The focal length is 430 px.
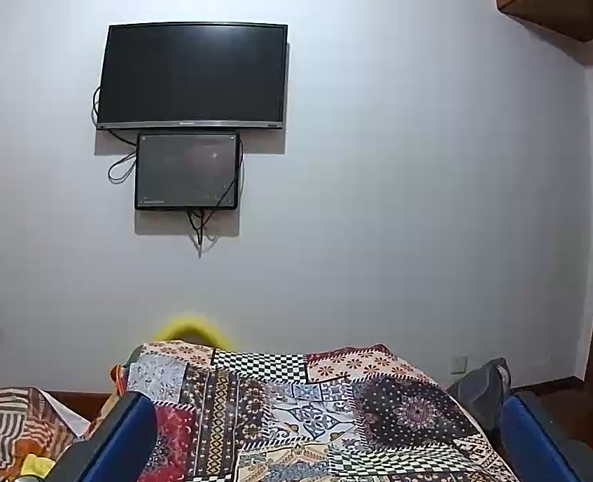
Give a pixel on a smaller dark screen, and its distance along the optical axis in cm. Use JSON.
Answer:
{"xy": [187, 171], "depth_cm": 156.6}

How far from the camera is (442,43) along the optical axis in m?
1.768

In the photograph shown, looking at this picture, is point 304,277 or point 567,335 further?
point 567,335

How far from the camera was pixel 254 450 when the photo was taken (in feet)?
2.408

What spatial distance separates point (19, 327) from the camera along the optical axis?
1540 mm

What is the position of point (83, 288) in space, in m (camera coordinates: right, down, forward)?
(-0.867, 0.176, 1.588)

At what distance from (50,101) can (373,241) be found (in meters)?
1.495

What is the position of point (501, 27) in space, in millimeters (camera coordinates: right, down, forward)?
(1010, -1111, 1816)

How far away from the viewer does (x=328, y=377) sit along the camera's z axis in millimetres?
1026

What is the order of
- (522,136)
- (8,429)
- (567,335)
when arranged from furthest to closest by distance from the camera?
(567,335), (522,136), (8,429)

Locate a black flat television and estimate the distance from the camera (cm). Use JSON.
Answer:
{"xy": [194, 76], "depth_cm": 154.6}

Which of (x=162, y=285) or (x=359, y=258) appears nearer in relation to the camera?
(x=162, y=285)

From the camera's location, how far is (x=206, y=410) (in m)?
0.816

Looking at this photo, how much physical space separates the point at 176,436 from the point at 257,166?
1.146m

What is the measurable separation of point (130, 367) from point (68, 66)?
4.392 ft

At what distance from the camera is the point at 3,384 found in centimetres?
153.7

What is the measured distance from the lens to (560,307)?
6.518 feet

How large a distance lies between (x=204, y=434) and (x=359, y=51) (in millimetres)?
1580

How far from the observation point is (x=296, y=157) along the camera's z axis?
1.700 metres
